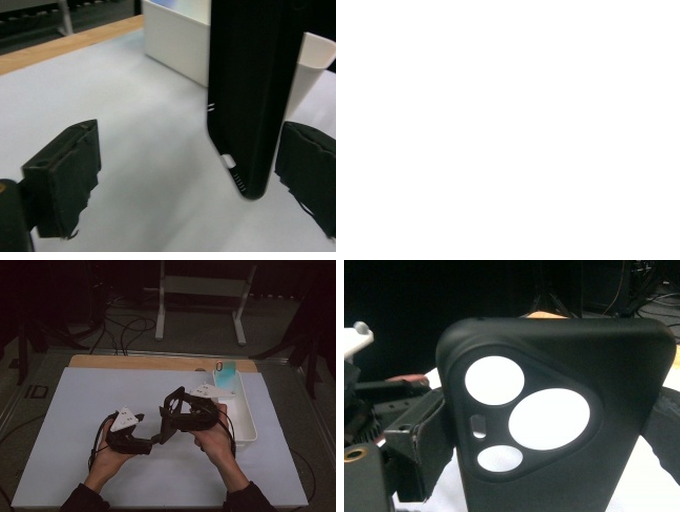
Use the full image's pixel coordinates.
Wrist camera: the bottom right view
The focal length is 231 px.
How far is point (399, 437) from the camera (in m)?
0.064
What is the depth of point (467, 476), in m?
0.090
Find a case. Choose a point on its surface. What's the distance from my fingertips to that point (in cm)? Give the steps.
Where the fingertips would meet: at (545, 397), depth ≈ 11.2 cm
Case: at (557, 417), depth ≈ 7.9 cm
Ahead = object depth - fingertip depth = 7.9 - 11.2 = -3.3 cm
Right of the fingertips ≈ 0.2 cm
Down from the fingertips ≈ 0.5 cm
Straight-line distance = √(ahead² + right² + down²) = √((-3.3)² + 0.2² + 0.5²) = 3.3 cm
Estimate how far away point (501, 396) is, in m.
0.073
